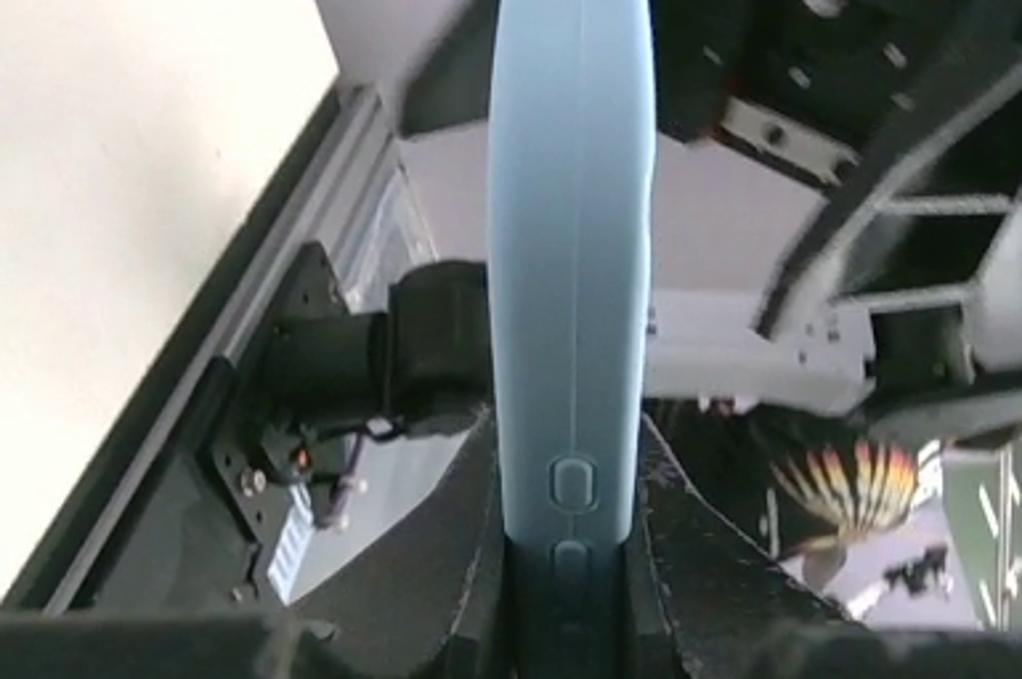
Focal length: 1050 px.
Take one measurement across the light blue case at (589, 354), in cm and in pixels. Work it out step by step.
Physical span ≈ 1.3 cm
Opposite edges: (495, 354), (643, 354)
Apparent span = 643 − 495 = 148 px
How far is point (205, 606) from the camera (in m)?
0.481
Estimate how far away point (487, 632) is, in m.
0.078
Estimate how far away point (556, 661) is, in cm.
10.7
